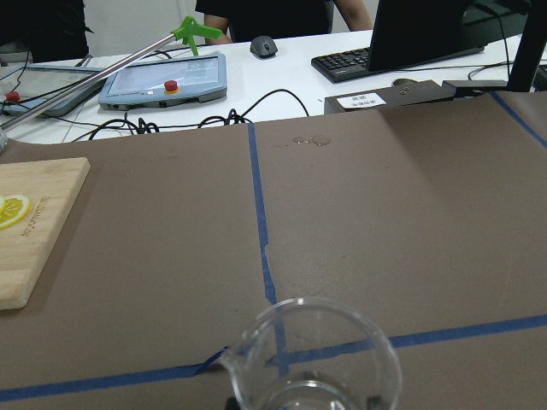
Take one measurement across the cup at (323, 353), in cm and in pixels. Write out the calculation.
Physical size ≈ 14.0 cm
Edges: (222, 353), (395, 353)
Apparent size = 395 - 222 = 173 px
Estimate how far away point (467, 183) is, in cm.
48.9
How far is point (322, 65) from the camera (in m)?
1.00
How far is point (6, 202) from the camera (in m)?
0.47
